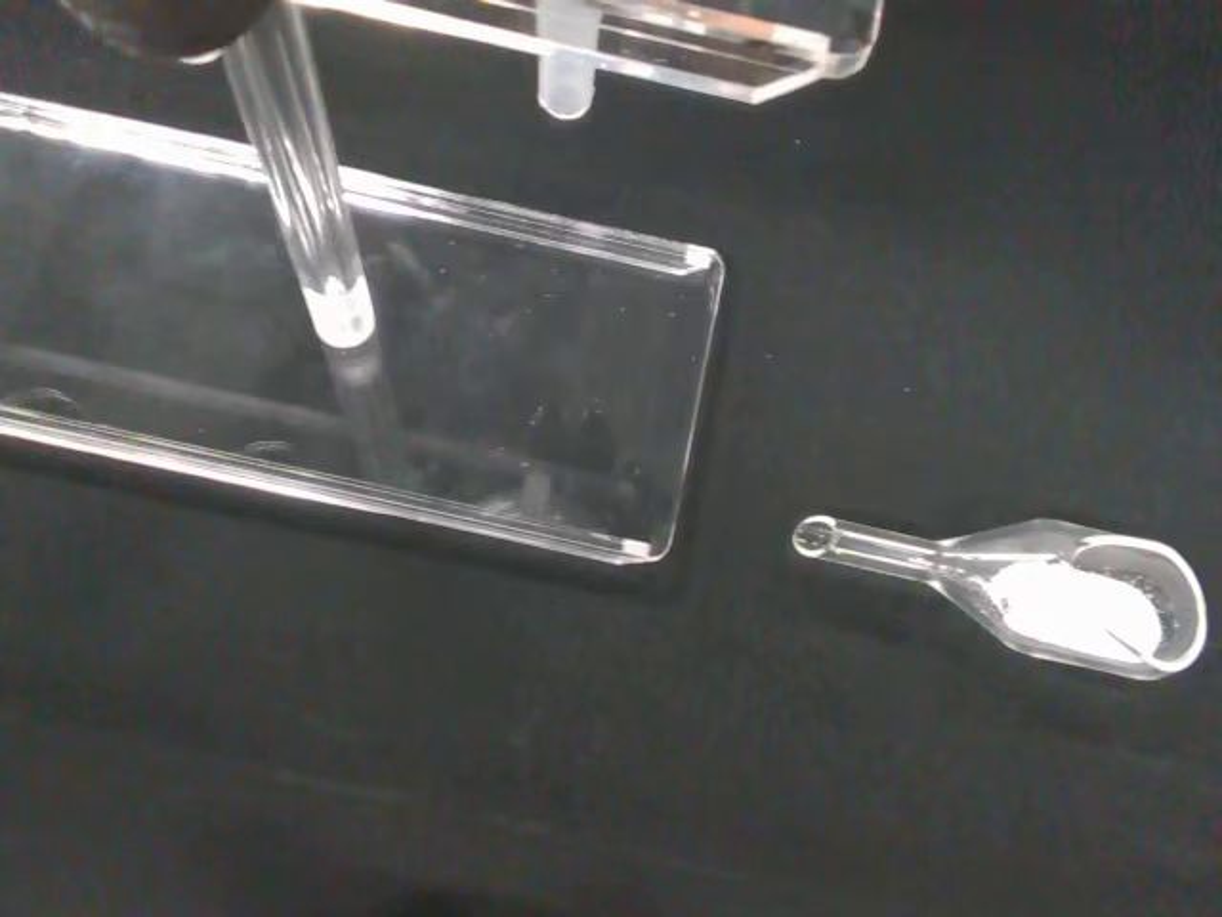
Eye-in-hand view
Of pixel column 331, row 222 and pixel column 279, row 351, pixel column 331, row 222 is higher.
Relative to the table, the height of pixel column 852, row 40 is 18.5 centimetres.
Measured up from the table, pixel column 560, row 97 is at 11.8 centimetres.
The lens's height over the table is 29.7 centimetres.
